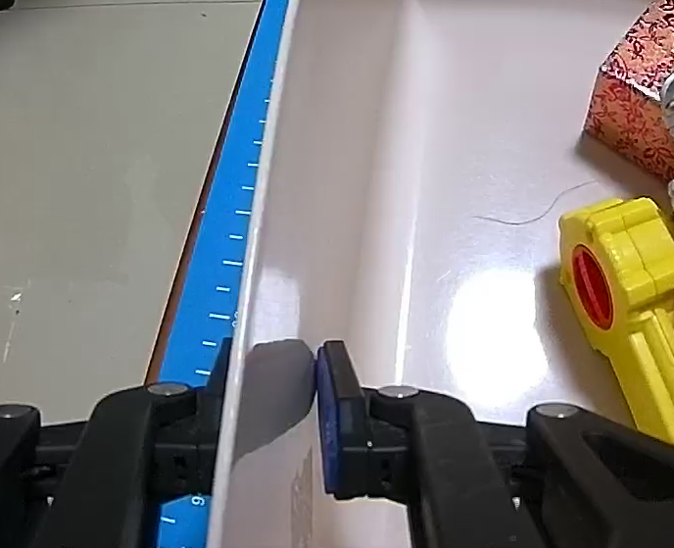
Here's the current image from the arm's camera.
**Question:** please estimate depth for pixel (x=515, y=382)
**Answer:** Estimated at 8.7 inches.

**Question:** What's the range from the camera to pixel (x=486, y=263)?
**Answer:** Somewhere near 9.4 inches.

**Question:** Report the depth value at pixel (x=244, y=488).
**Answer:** The depth is 4.1 inches.

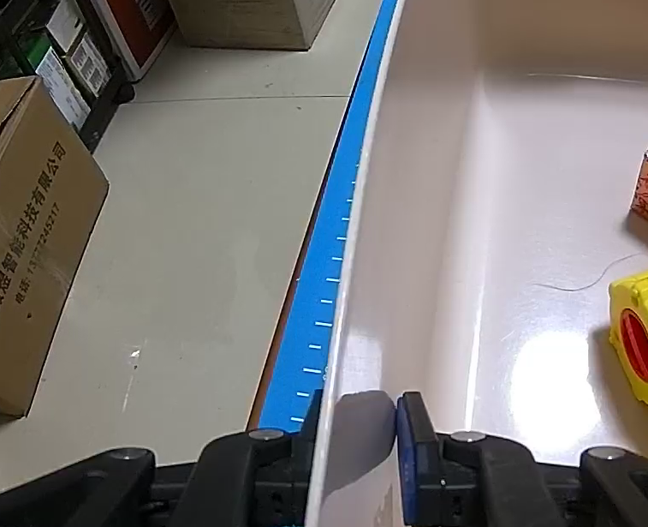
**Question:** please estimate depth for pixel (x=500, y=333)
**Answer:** Estimated at 9.0 inches.

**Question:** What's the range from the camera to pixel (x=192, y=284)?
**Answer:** Somewhere near 32.8 inches.

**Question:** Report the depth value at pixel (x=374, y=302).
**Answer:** The depth is 5.4 inches.

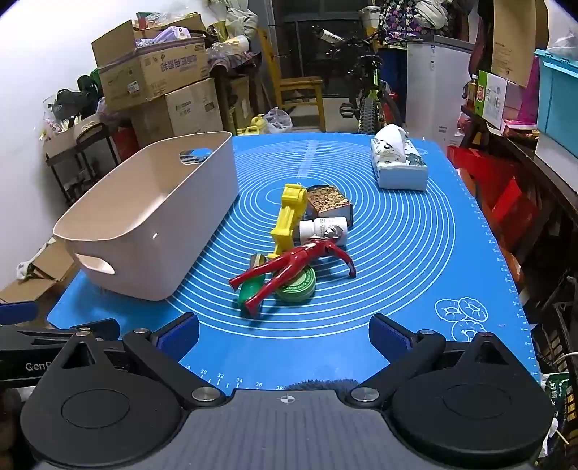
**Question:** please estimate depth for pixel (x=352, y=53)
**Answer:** Estimated at 48.8 inches.

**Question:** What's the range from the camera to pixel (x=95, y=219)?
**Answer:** Somewhere near 14.2 inches.

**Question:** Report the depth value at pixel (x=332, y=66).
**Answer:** The depth is 102.6 inches.

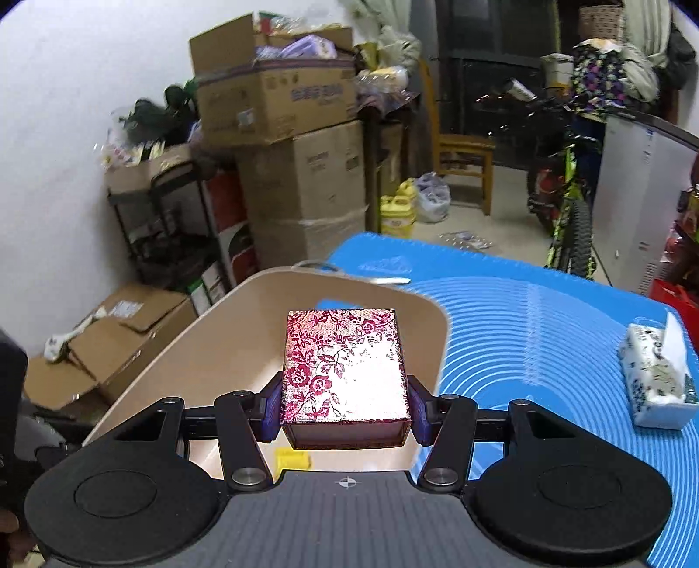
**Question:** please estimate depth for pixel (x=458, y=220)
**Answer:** Estimated at 68.8 inches.

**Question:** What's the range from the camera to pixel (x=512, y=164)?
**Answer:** Somewhere near 103.4 inches.

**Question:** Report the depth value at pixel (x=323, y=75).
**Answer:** The depth is 31.3 inches.

